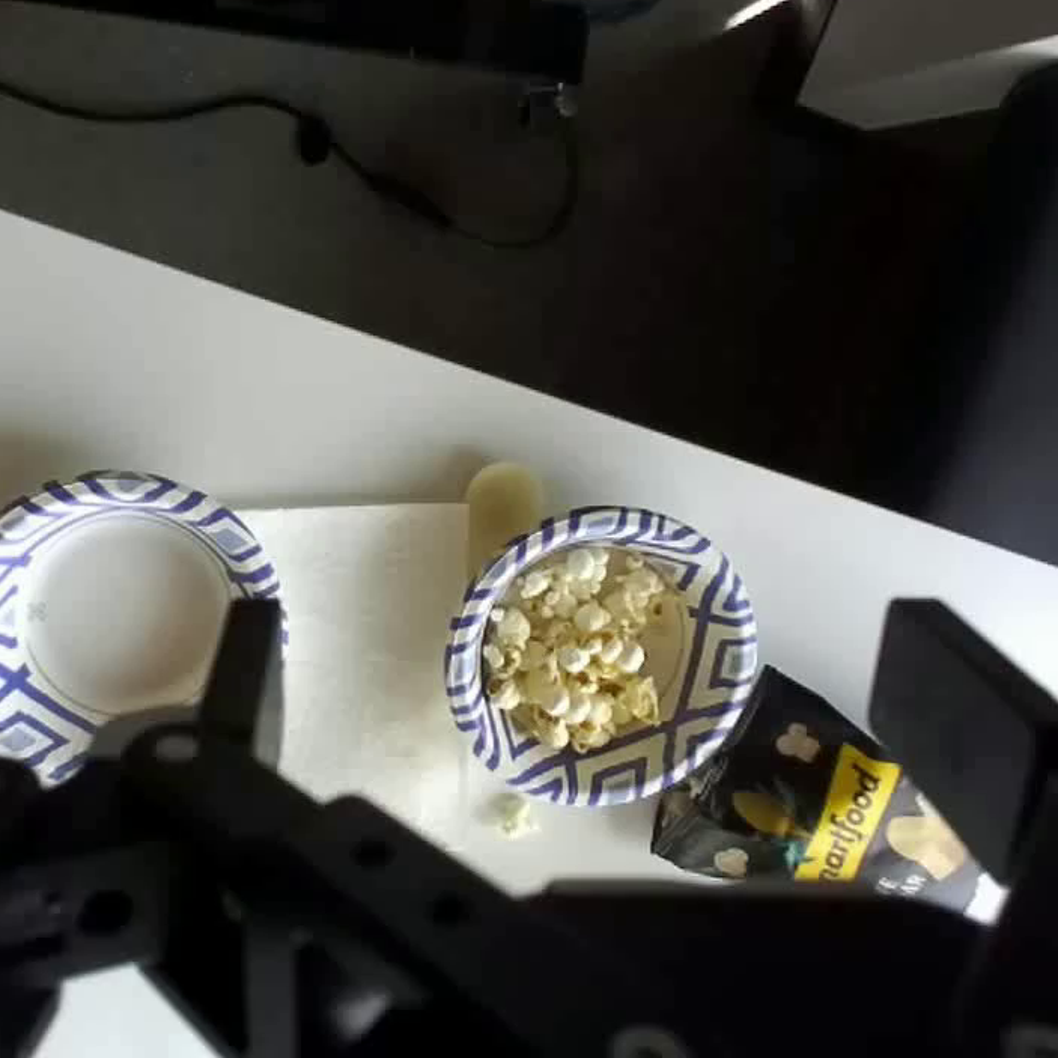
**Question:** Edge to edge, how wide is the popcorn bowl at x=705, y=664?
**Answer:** 150 mm

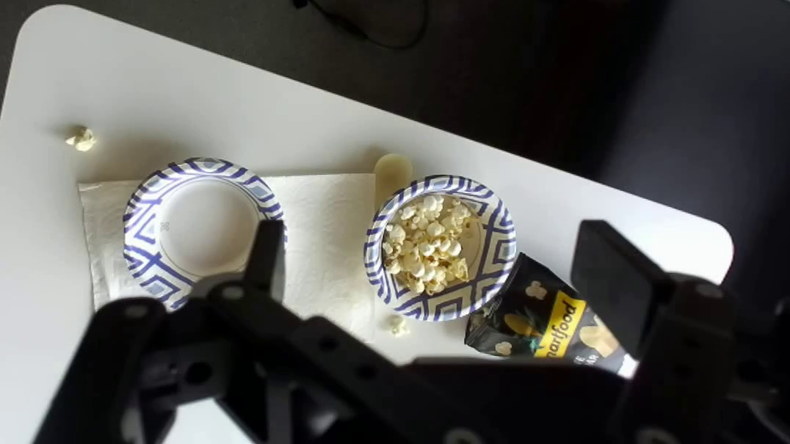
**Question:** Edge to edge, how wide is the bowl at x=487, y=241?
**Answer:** 150 mm

